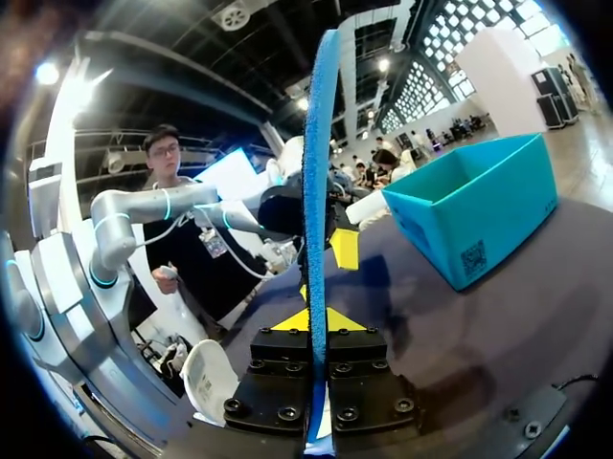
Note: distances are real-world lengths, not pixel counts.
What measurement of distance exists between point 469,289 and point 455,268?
0.046m

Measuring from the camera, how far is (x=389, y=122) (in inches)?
260.96

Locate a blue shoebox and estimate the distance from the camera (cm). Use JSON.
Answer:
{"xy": [480, 211], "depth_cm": 20.0}

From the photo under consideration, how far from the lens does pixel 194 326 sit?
2.536 m

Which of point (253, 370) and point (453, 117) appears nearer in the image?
point (253, 370)

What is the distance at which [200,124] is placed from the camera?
15.045ft

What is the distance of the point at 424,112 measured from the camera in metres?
5.737

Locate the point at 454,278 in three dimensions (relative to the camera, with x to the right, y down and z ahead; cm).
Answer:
(19.2, 6.2, 23.7)

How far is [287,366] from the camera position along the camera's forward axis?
2.55 inches

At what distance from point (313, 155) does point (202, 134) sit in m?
6.917

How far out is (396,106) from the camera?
639.0 centimetres

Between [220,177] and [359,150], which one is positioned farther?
[359,150]

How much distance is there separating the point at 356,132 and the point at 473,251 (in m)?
7.900

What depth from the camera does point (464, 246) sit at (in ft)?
0.705

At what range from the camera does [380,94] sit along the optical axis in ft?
20.836

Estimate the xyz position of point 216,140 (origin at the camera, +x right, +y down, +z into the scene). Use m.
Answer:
(-3.387, -3.129, 5.470)

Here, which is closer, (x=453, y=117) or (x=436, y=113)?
(x=453, y=117)

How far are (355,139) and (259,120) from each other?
11.917ft
